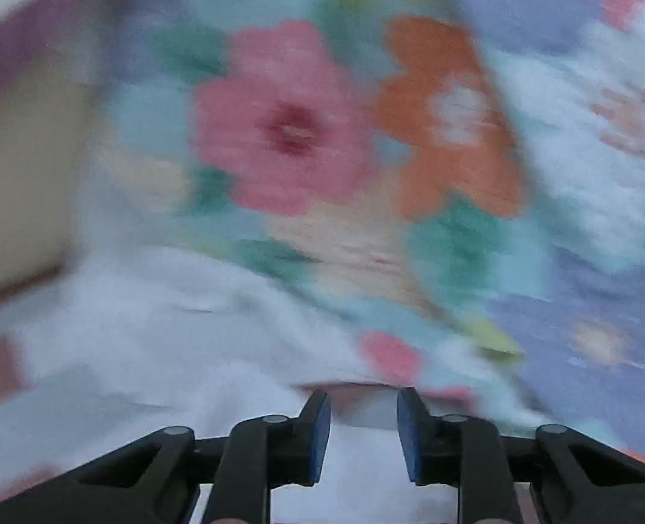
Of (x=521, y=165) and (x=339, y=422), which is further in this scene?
(x=521, y=165)

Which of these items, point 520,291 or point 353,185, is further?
point 353,185

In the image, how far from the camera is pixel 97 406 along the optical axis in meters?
0.225

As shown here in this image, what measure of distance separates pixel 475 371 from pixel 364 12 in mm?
263

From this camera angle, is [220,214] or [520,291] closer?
[520,291]

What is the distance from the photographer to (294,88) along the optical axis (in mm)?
307

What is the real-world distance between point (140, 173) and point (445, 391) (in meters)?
0.258

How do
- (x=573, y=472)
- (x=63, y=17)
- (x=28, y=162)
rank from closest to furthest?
(x=573, y=472) < (x=63, y=17) < (x=28, y=162)

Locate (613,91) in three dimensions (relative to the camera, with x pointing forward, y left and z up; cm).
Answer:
(21.6, -17.2, 10.8)

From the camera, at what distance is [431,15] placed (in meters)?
0.287

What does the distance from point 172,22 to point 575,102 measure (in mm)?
261

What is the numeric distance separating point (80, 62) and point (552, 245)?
0.353m

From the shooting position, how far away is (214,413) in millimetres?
229

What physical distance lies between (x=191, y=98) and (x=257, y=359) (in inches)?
7.22

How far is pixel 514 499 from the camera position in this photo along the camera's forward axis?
0.193ft

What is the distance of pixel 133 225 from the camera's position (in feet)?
1.062

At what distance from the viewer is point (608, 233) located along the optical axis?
0.787 ft

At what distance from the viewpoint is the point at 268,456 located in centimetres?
8.3

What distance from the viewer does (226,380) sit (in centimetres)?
24.6

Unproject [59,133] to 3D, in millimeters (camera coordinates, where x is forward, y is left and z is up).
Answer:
(286, 198, 98)

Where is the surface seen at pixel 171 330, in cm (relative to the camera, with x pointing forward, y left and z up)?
(26.9, 9.5, -4.1)

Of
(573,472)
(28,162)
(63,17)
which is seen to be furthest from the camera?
(28,162)

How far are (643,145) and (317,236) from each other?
0.234 metres
